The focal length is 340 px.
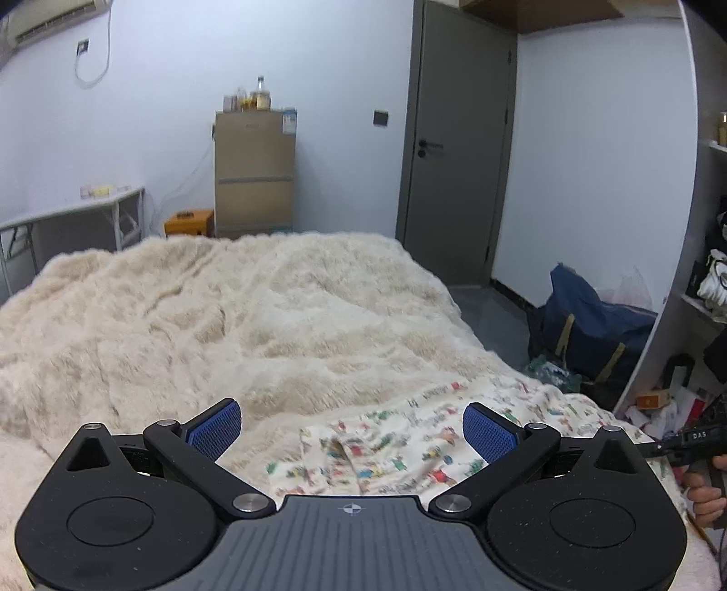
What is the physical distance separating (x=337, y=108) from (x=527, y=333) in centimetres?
179.6

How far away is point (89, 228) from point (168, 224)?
20.05 inches

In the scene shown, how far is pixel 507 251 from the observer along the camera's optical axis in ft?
7.531

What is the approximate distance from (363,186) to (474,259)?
999 millimetres

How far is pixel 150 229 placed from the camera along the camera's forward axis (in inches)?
71.01

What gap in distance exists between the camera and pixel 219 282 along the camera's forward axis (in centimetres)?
89.5

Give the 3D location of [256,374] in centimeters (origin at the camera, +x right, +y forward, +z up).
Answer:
(-12.6, 43.8, -6.6)

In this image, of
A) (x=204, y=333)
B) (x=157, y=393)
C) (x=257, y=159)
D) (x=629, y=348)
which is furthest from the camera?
(x=257, y=159)

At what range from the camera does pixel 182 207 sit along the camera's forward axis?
1.807 m

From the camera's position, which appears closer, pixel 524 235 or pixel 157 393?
pixel 157 393

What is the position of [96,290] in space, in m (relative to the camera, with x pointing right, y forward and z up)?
(-0.690, 0.736, 0.093)

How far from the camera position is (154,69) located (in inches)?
53.06

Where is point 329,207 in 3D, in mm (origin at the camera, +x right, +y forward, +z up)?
(-141, 2040, 732)

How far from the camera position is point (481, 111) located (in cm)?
189.5

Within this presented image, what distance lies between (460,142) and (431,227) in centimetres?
63.7

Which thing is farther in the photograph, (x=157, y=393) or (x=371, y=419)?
(x=157, y=393)

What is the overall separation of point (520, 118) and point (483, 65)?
1.546ft

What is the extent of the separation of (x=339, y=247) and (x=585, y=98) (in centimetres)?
192.0

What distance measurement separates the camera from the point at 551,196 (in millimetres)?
1804

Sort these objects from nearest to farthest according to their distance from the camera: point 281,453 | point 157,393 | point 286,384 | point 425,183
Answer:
point 281,453, point 286,384, point 157,393, point 425,183

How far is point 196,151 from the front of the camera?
1.675m

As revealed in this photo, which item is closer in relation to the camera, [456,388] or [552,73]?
[456,388]

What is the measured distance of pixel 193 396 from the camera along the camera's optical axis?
19.89 inches
